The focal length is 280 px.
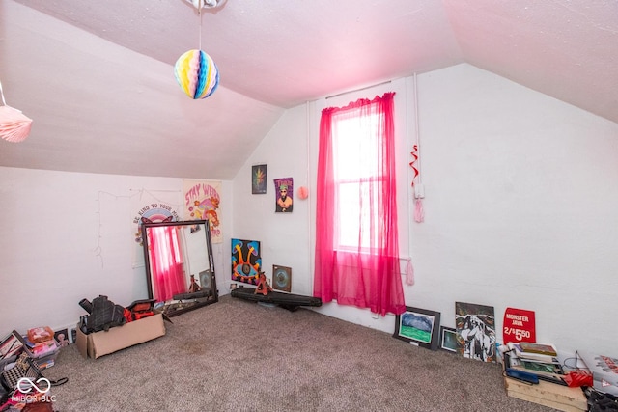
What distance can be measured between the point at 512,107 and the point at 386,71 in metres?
1.00

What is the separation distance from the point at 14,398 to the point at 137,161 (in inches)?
78.3

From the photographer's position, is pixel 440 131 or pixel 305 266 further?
pixel 305 266

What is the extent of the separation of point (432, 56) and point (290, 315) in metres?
2.75

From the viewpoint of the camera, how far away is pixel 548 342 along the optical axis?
6.43 feet

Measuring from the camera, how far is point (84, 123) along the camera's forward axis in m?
2.21

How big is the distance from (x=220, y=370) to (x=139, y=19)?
233 cm

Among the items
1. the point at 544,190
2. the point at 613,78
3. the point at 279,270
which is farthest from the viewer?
the point at 279,270

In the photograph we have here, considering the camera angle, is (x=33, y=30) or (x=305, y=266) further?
(x=305, y=266)

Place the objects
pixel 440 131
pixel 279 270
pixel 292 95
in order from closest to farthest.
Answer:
pixel 440 131 < pixel 292 95 < pixel 279 270

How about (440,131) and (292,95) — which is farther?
(292,95)

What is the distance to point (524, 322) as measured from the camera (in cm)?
203

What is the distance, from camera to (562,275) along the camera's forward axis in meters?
1.92

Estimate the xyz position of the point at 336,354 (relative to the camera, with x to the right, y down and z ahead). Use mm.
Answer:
(220, 1188, 2213)

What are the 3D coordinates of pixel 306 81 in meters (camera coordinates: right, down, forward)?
(-0.02, -1.14, 2.54)

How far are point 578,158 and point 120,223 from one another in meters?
3.91

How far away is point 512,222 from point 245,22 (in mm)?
2299

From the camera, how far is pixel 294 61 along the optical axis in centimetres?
214

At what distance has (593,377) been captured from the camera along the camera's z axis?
1.72m

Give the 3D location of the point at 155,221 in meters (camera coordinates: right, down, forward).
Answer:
(-1.71, 0.17, 3.10)

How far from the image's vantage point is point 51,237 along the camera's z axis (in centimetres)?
242

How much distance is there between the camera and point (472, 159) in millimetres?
2238

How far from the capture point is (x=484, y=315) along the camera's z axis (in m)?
2.17
